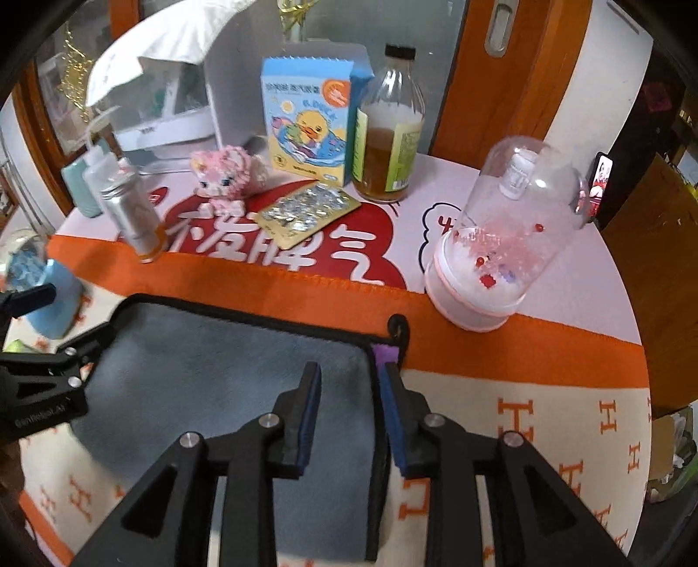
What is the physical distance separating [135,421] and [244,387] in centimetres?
11.7

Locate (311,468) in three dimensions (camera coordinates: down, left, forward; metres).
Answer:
(0.123, 0.028, 0.166)

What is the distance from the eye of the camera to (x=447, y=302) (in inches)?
9.32

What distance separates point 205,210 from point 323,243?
162mm

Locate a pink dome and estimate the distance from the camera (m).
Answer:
(502, 262), 0.196 m

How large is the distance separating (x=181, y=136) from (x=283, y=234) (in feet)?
0.78

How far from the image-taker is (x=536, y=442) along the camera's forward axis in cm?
18.8

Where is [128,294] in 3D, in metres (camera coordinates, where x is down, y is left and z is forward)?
(-0.007, 0.262, 0.236)

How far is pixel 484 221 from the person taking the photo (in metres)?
0.18

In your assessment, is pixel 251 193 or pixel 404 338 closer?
pixel 404 338

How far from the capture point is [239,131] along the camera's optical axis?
1.074 ft

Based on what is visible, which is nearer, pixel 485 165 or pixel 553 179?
pixel 553 179

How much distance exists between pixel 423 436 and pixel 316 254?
0.771ft

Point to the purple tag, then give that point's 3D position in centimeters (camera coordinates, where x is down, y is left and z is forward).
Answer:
[386,354], at (4.4, -3.0, 21.4)

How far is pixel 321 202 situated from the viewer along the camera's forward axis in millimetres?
313

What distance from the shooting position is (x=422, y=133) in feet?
1.33

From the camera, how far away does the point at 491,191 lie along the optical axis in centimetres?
16.1

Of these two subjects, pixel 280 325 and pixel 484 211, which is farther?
pixel 280 325

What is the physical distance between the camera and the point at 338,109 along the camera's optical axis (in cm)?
24.5
